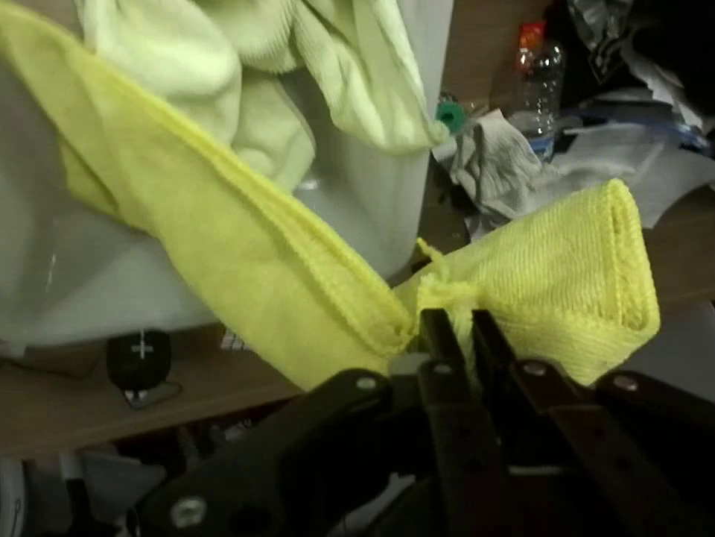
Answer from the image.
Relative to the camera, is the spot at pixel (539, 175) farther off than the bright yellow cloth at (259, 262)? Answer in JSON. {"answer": true}
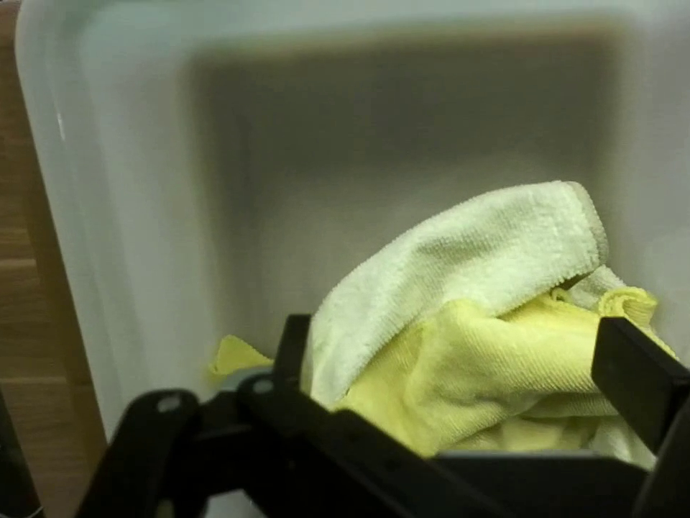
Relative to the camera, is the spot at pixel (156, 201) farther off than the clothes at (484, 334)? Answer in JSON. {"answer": true}
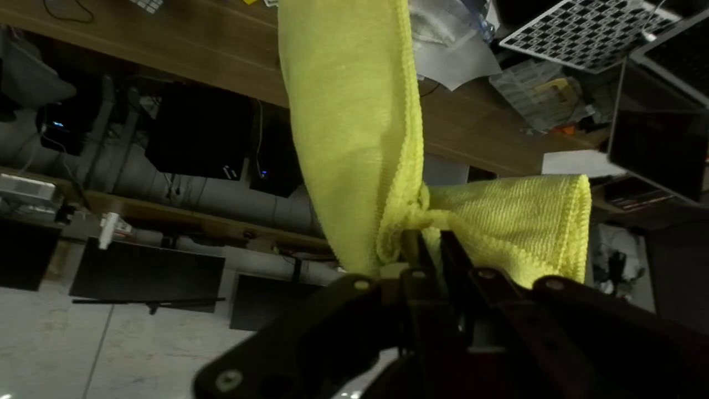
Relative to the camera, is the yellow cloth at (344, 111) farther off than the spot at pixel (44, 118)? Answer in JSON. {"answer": false}
